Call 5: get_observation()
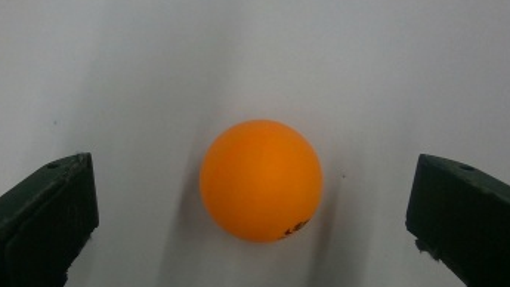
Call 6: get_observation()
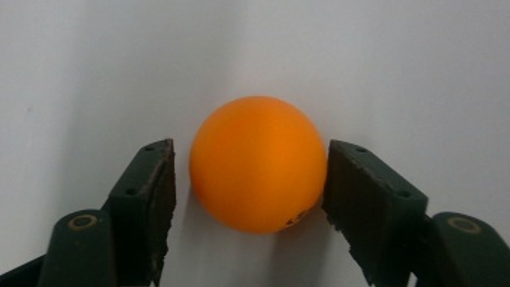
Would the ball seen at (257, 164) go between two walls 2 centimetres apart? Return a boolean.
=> False
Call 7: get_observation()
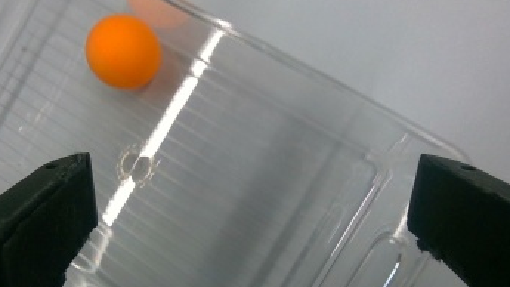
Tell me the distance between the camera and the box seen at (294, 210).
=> Approximately 18.7 centimetres
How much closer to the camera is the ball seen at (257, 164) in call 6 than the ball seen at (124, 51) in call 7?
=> 9.1 centimetres
